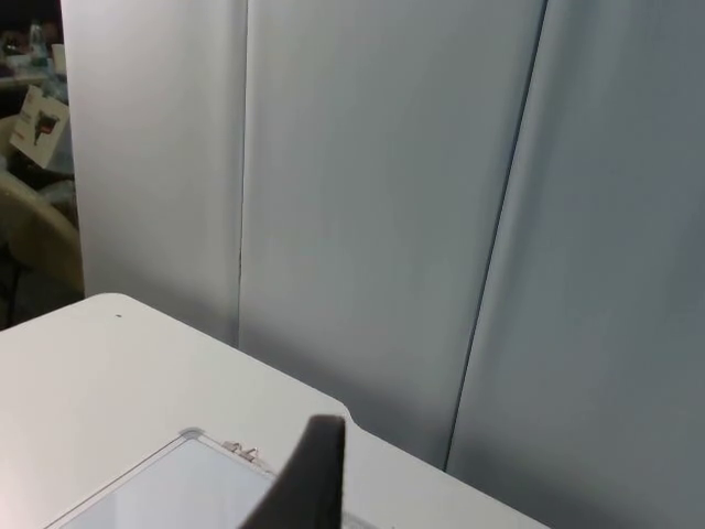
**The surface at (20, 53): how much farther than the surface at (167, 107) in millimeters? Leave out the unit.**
2212

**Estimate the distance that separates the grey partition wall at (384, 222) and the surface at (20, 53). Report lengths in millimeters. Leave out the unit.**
3049

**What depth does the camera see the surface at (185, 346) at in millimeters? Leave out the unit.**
1017

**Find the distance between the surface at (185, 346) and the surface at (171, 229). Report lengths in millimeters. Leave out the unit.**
208

